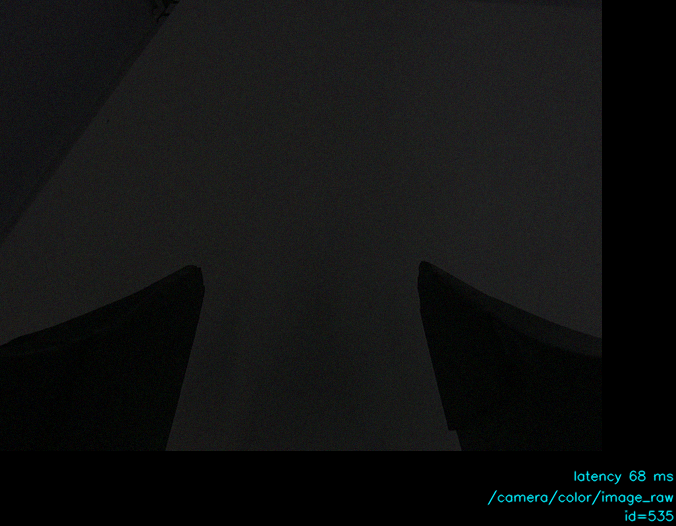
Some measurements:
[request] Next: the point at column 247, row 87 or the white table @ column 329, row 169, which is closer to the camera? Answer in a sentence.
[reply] The white table @ column 329, row 169 is the nearer one.
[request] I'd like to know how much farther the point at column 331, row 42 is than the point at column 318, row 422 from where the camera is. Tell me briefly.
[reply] 0.189 meters farther.
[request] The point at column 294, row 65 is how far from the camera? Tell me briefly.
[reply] Roughly 0.364 meters.
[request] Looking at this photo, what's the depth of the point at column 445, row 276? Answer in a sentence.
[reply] The point at column 445, row 276 sits about 0.123 meters away.
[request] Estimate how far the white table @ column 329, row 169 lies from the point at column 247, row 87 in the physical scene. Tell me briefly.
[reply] Around 0.129 meters.
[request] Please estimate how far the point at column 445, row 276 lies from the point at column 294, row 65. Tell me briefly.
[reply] Roughly 0.305 meters.
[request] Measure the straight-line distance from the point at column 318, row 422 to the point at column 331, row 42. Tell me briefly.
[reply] About 0.354 meters, straight-line.
